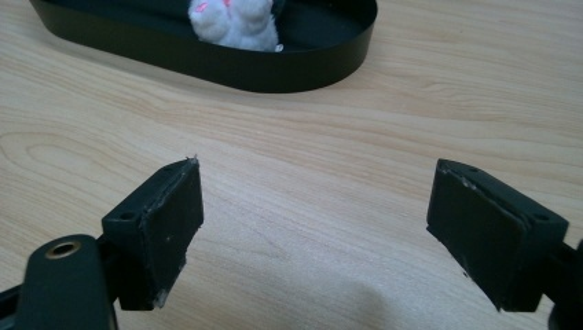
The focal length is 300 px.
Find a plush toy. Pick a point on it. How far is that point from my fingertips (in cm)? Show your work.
Where the fingertips would meet: at (314, 182), depth ≈ 11.2 cm
Plush toy: at (234, 24), depth ≈ 17.9 cm
Ahead = object depth - fingertip depth = 17.9 - 11.2 = 6.7 cm
Right of the fingertips ≈ -4.3 cm
Down from the fingertips ≈ -9.1 cm
Straight-line distance = sqrt(ahead^2 + right^2 + down^2) = sqrt(6.7^2 + (-4.3)^2 + (-9.1)^2) = 12.1 cm
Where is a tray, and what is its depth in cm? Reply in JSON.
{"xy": [136, 29], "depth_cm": 19.4}
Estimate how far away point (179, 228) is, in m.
0.077
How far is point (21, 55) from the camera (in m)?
0.218
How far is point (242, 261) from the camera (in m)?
0.125
